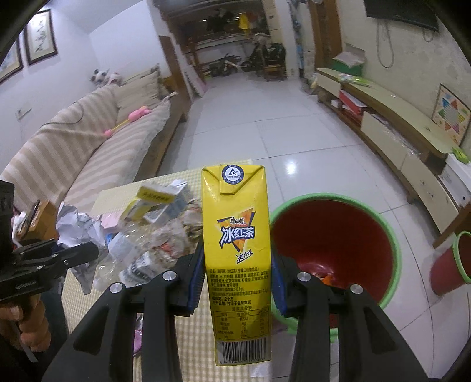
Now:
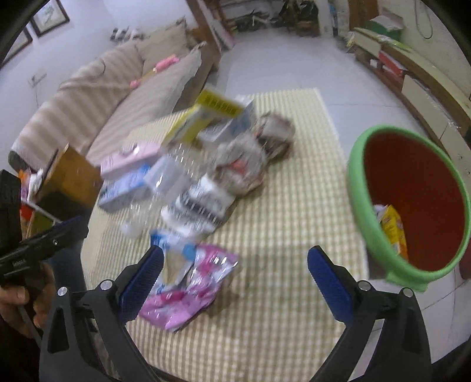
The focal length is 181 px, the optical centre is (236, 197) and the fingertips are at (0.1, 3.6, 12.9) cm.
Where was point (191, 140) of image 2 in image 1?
[140, 218]
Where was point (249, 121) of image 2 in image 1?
[185, 201]
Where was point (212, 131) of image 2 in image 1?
[153, 214]
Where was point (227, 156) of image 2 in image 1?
[158, 241]
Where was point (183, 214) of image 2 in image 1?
[133, 278]
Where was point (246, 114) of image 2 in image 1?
[180, 197]
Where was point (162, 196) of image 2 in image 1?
[119, 263]
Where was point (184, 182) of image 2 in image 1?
[135, 253]
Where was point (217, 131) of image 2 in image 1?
[156, 215]
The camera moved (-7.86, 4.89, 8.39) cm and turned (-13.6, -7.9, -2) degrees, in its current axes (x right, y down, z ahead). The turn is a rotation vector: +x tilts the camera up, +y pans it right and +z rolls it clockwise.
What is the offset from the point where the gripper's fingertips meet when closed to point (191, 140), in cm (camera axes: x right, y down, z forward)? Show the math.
Match in image 1: (140, 218)
Lens distortion: too large to triangulate
Depth by eye: about 28.1 cm
Right of the camera: about -7.4 cm
Down from the camera: about -9.4 cm
From the fingertips = (right, down, depth) - fingertips = (-7.4, -9.4, 28.1) - (0.1, 3.6, 12.9) = (-7.5, -13.0, 15.2) cm
Between the fingers? no
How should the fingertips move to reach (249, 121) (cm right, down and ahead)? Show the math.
Match in image 1: (185, 201)
Lens distortion: too large to triangulate
Depth by eye: about 30.3 cm
Right of the camera: about 2.4 cm
Down from the camera: about -13.6 cm
From the fingertips = (right, down, depth) - fingertips = (2.4, -13.6, 30.3) - (0.1, 3.6, 12.9) = (2.3, -17.2, 17.4) cm
Between the fingers? no
